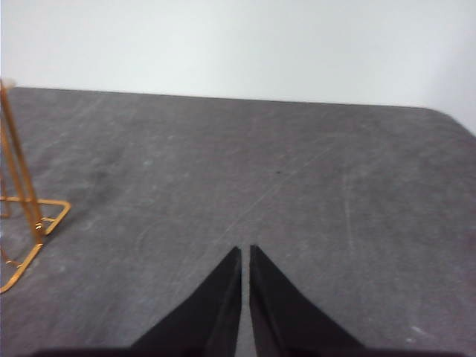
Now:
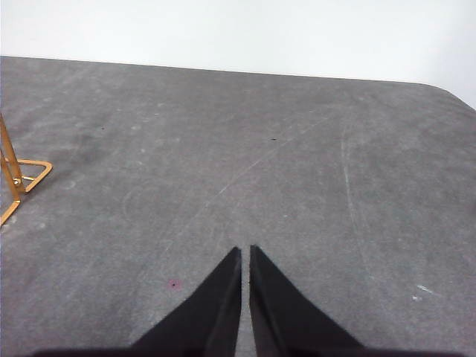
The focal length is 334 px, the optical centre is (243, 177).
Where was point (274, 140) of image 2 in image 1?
[278, 173]
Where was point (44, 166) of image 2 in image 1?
[63, 206]
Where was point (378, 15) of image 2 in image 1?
[379, 45]
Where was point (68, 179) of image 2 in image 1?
[85, 220]
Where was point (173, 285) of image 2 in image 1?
hidden
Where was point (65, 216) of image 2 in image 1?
[83, 258]
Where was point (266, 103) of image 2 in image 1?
[271, 133]
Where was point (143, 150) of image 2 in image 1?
[154, 187]
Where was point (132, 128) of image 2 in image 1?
[144, 163]
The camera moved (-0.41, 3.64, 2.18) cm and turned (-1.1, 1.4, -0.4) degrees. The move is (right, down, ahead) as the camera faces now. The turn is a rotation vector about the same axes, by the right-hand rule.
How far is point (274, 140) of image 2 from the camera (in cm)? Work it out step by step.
Same point in image 1: (278, 173)
Lens distortion: small
Without the rotation = (278, 173) rotated by (1.1, -1.4, 0.4) degrees = (270, 167)
Parallax in y = 167 − 140 = 27 px
Pixels from centre = 167 − 177 = -10 px
Depth = (focal length × move down − pixels from centre × move ahead) ÷ parallax = (334 × 3.64 − (-10) × 2.18) ÷ 27 = (1215.76 − (-21.8)) ÷ 27 = 1237.56 ÷ 27 = 45.8 cm
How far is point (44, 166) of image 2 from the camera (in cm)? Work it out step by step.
Same point in image 1: (63, 206)
Lens distortion: small
Without the rotation = (63, 206) rotated by (1.1, -1.4, 0.4) degrees = (52, 199)
Parallax in y = 199 − 166 = 33 px
Pixels from centre = 199 − 177 = 22 px
Depth = (focal length × move down − pixels from centre × move ahead) ÷ parallax = (334 × 3.64 − 22 × 2.18) ÷ 33 = (1215.76 − 47.96) ÷ 33 = 1167.8 ÷ 33 = 35.4 cm
